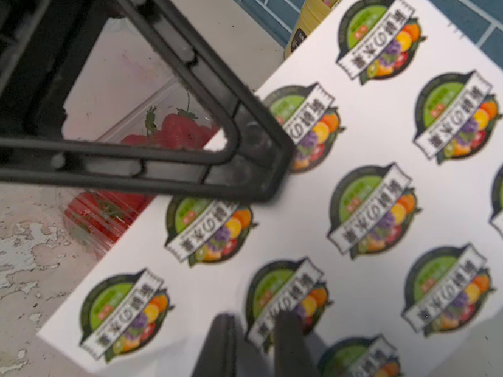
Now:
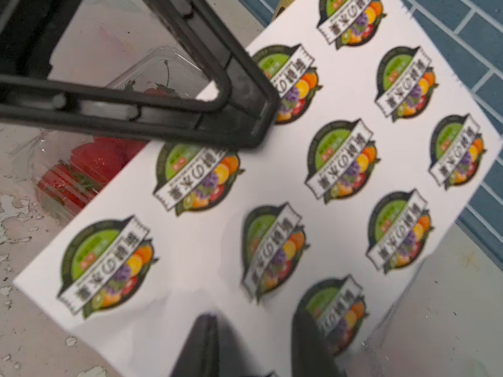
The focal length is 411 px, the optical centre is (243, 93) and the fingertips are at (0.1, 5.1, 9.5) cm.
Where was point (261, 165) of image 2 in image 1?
[276, 218]
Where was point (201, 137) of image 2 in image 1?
[208, 192]
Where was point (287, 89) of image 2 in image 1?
[304, 134]
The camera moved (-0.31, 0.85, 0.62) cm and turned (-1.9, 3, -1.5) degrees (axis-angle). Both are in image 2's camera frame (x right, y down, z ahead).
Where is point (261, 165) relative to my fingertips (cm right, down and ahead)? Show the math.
Match in image 1: (276, 218)
Lens distortion: small, but non-square pixels can throw off triangulation
Estimated depth: about 10.9 cm
Right of the camera = (x - centre x) * depth / focal length = (261 - 243) * 10.9 / 411 = 0.5 cm
Down from the camera = (y - centre y) * depth / focal length = (165 - 93) * 10.9 / 411 = 1.9 cm
Offset = (right, down, depth) - fingertips = (0.5, 1.9, 10.9) - (0.1, 5.1, 9.5) = (0.4, -3.2, 1.4) cm
Between the fingers? no
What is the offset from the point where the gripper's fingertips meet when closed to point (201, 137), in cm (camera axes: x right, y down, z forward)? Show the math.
Match in image 1: (208, 192)
Lens distortion: small, but non-square pixels can throw off triangulation
Estimated depth: about 9.9 cm
Right of the camera = (x - centre x) * depth / focal length = (201 - 243) * 9.9 / 411 = -1.0 cm
Down from the camera = (y - centre y) * depth / focal length = (137 - 93) * 9.9 / 411 = 1.1 cm
Offset = (right, down, depth) - fingertips = (-1.0, 1.1, 9.9) - (0.1, 5.1, 9.5) = (-1.1, -4.0, 0.4) cm
Between the fingers? no
